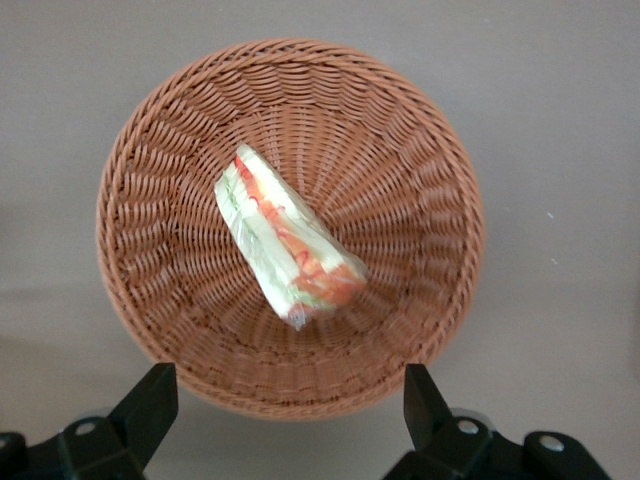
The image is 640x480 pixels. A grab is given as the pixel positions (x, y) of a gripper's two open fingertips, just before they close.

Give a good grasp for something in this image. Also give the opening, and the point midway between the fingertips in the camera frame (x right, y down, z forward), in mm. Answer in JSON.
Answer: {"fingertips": [[258, 295], [325, 215]], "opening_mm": 67, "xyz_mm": [-20, 7, 243]}

